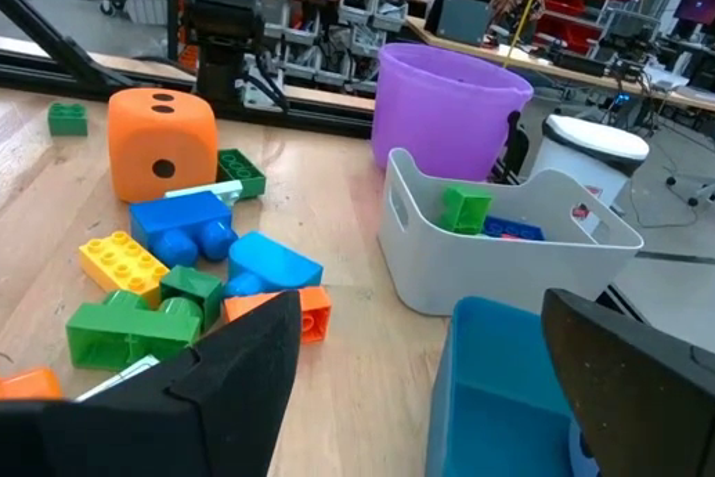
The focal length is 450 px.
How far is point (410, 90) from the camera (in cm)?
45.2
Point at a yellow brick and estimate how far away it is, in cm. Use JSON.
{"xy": [118, 263], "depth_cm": 29.3}
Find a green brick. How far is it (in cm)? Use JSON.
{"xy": [68, 125], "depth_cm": 44.4}
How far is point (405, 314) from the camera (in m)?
0.343
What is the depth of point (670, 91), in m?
2.405
